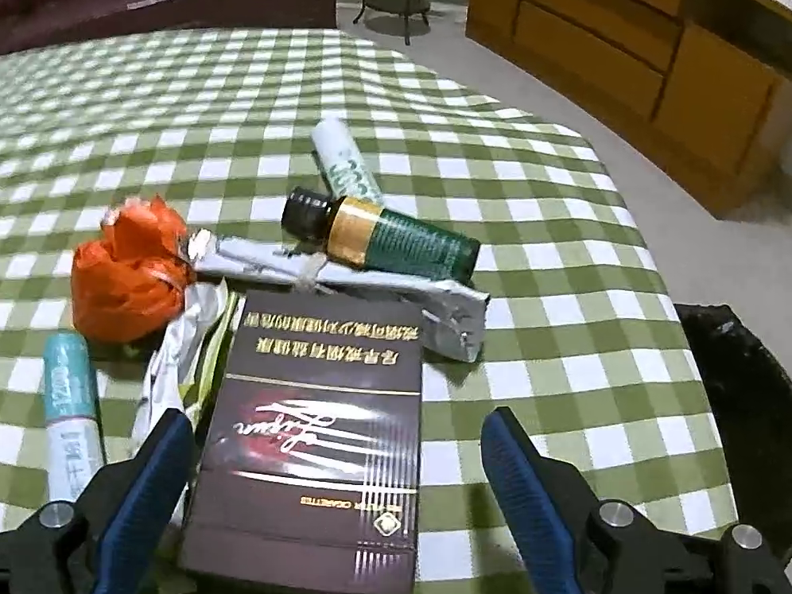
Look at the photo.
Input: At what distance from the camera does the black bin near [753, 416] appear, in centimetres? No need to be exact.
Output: 27
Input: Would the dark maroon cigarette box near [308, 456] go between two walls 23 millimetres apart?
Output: nope
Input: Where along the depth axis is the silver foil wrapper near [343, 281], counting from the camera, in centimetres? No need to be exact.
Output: 15
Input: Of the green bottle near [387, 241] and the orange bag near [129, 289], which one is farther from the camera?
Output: green bottle
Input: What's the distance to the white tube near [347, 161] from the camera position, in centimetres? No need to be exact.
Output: 20
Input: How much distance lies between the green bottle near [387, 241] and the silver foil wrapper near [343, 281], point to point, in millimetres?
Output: 19
